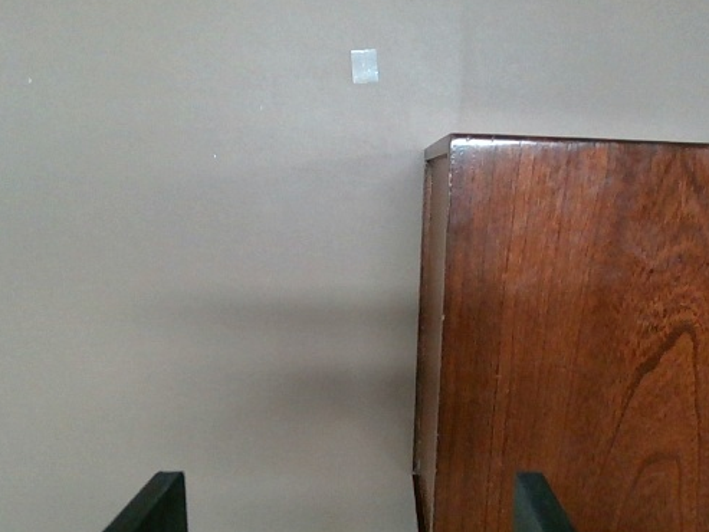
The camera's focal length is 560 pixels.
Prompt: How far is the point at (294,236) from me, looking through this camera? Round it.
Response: 55 cm

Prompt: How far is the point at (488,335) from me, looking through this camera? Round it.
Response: 35 cm

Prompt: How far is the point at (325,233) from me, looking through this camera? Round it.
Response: 55 cm

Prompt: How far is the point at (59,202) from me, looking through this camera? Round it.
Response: 55 cm

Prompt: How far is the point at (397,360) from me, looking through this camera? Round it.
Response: 56 cm

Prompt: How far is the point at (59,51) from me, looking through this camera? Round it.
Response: 53 cm

